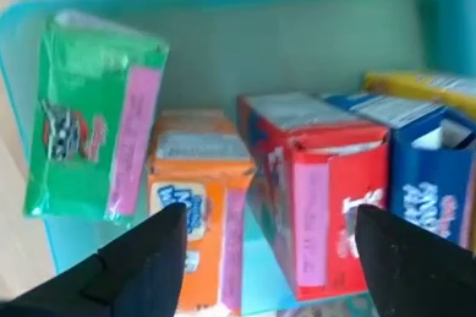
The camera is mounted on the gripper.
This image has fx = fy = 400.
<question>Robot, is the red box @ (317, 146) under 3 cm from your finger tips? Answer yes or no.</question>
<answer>no</answer>
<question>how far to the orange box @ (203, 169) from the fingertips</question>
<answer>The separation between the fingertips and the orange box @ (203, 169) measures 1.8 in.</answer>
